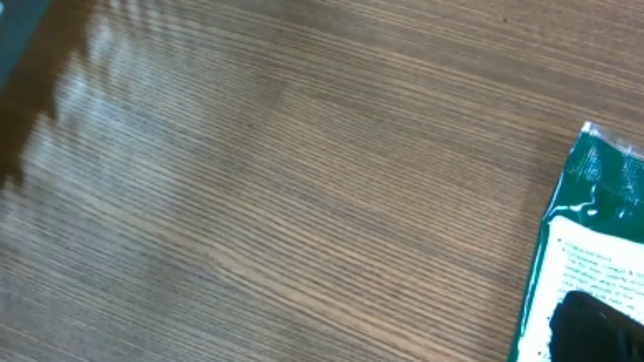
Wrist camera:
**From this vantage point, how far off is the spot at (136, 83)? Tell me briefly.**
Looks like 10.7 inches.

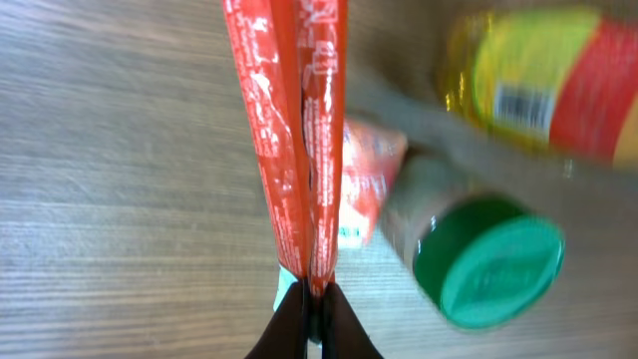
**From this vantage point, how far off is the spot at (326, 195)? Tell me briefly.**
Looks like 3.0 inches.

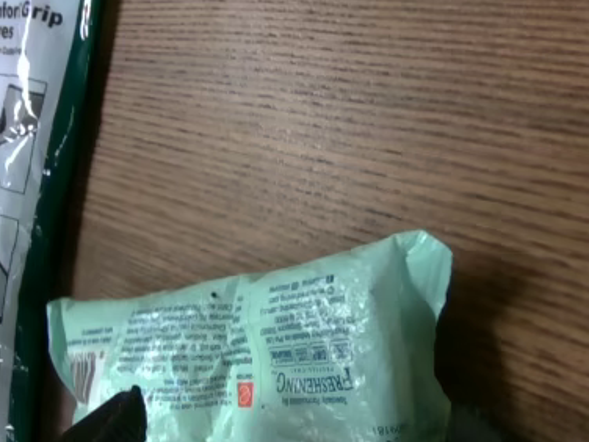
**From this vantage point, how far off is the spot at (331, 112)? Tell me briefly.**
Looks like 5.1 inches.

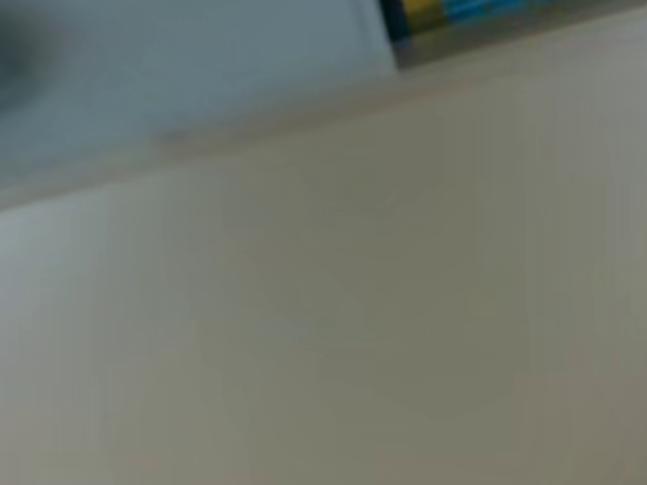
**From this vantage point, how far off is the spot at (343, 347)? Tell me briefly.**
Looks like 26.7 inches.

